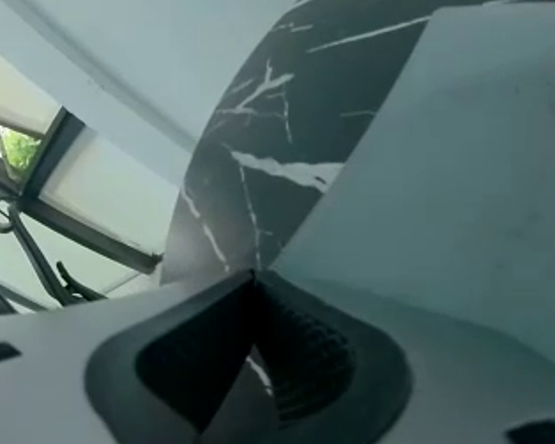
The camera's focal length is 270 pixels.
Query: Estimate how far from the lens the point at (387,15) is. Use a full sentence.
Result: The point at (387,15) sits 186mm from the camera.
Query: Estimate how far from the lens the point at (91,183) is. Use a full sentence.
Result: The point at (91,183) sits 1053mm from the camera.
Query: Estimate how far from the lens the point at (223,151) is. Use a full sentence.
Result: The point at (223,151) sits 270mm from the camera.
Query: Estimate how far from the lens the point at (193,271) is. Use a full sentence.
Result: The point at (193,271) sits 213mm from the camera.
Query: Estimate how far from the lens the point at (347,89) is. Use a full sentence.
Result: The point at (347,89) sits 183mm from the camera.
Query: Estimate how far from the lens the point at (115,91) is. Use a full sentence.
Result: The point at (115,91) sits 448mm from the camera.
